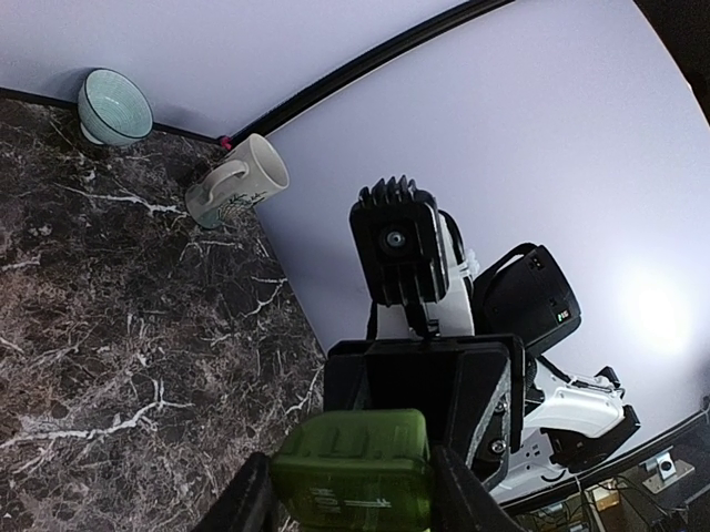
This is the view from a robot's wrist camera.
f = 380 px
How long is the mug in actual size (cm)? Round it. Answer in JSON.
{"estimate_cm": 16}
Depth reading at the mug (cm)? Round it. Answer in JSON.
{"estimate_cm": 48}
